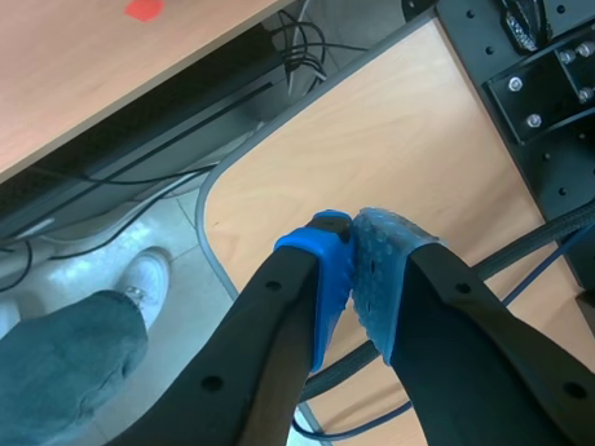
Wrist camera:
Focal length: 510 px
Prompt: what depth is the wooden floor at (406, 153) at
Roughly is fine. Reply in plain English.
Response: The depth of the wooden floor at (406, 153) is 39 cm.

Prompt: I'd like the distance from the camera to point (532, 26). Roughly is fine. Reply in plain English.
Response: The distance from the camera to point (532, 26) is 35 cm.

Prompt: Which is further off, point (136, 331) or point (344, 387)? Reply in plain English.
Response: Between point (136, 331) and point (344, 387), the object deeper in the scene is point (136, 331).

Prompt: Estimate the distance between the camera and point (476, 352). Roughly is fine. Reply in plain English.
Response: From the viewpoint of this photo, point (476, 352) is 8 cm away.

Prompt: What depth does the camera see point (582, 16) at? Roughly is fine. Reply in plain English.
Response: The depth of point (582, 16) is 36 cm.

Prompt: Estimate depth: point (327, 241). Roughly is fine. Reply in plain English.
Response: The photo places point (327, 241) at a depth of 11 cm.

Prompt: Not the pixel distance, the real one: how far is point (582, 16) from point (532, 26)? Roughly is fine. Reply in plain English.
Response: Taking depth into account, point (582, 16) and point (532, 26) are 5 cm apart.

